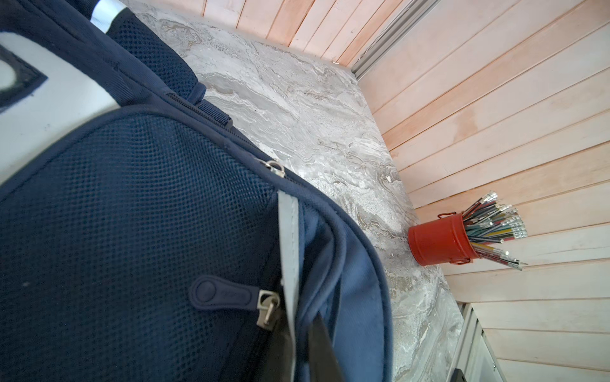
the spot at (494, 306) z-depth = 57.4 cm.
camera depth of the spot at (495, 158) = 51.7 cm.
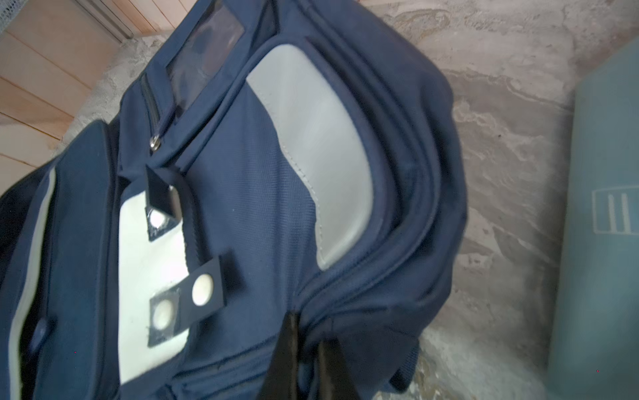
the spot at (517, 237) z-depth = 14.5 cm.
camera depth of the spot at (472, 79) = 18.9 cm.
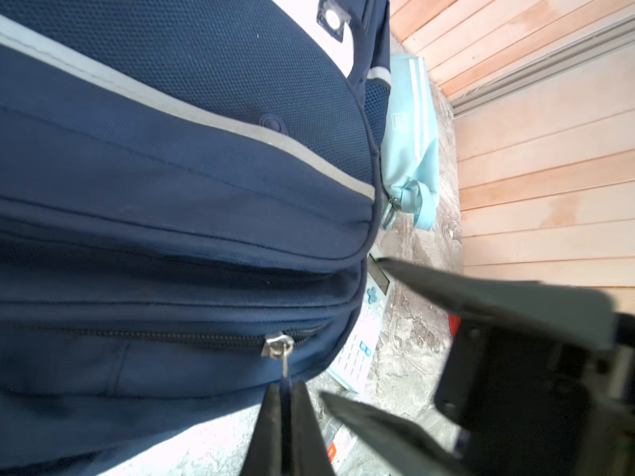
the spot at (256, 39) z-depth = 14.1 cm.
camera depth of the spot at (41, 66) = 7.3 cm.
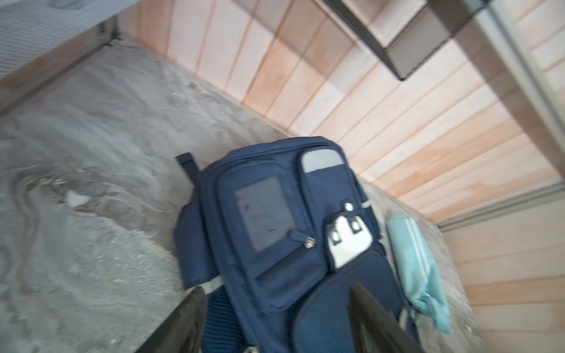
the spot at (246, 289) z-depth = 21.5 cm.
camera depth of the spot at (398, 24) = 36.9 cm.
